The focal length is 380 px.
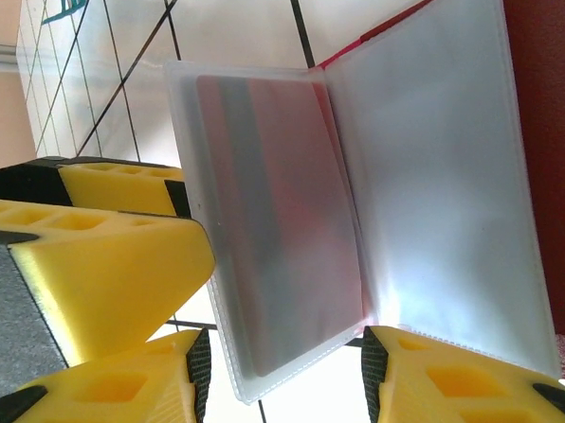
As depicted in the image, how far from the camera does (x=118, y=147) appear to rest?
0.335m

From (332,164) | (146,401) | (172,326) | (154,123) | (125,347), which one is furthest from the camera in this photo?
(172,326)

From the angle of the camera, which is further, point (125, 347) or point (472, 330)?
point (472, 330)

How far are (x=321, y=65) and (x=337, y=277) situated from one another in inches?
3.13

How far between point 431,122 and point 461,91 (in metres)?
0.012

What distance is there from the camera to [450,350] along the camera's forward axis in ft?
0.246

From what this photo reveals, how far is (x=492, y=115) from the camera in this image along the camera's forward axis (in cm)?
9.7

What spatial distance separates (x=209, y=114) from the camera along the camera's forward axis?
105mm

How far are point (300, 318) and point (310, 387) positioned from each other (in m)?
0.077

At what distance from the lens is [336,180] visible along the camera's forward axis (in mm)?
134

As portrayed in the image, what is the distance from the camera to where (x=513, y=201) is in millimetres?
97

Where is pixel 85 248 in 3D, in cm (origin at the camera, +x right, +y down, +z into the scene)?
(-4.0, 0.8, 7.6)

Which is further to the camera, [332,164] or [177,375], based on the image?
[332,164]

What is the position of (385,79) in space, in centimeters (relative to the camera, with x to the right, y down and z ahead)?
(3.3, -4.2, 12.0)

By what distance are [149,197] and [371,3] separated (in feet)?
0.328

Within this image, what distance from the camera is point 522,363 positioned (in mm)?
102

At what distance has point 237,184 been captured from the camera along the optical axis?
0.359ft

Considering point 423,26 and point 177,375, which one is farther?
point 423,26

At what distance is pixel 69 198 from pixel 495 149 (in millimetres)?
137

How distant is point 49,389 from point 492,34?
0.123 meters

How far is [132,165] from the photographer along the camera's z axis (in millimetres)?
145

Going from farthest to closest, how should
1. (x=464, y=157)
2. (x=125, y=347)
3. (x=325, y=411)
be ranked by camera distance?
(x=325, y=411)
(x=464, y=157)
(x=125, y=347)

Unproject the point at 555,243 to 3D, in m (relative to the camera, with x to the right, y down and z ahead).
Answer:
(0.067, 0.008, 0.092)
